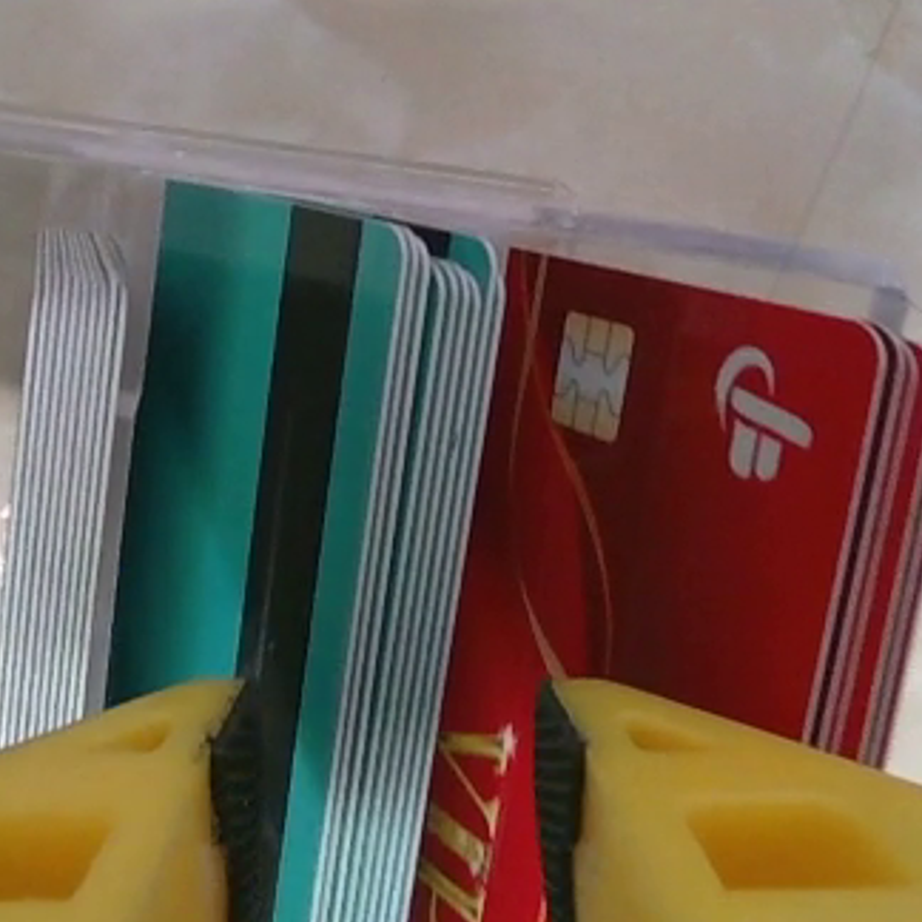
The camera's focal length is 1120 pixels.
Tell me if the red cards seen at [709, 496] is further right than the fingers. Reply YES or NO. YES
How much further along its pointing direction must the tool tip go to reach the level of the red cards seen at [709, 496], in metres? 0.011
